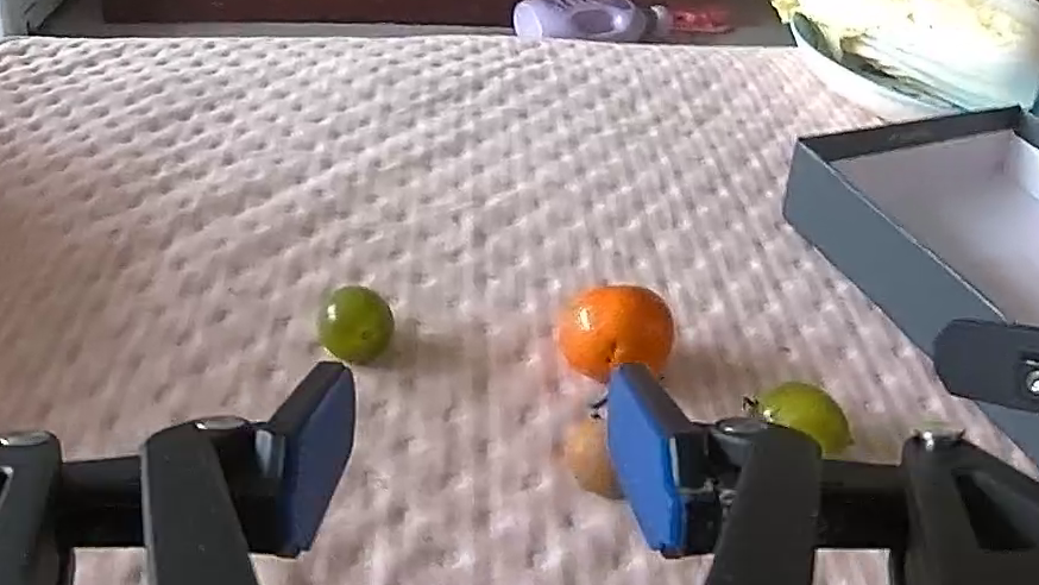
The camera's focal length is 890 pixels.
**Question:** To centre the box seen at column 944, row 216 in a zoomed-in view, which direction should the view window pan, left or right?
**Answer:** Right.

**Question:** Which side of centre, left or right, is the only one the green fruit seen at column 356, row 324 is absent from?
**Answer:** Right.

